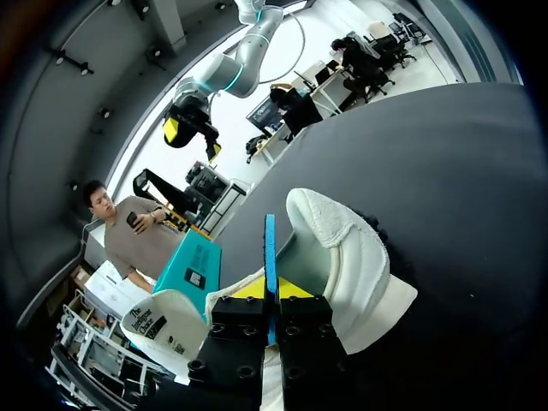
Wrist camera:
So how far is the surface at (251, 135) from the surface at (345, 76)? A rough figure will do. around 2.2 m
Quick sanity check: the surface at (345, 76) more than 1 m out from the camera? Return a boolean. true
Estimate the camera's range to the surface at (196, 172). A rough figure will do. around 2.5 m
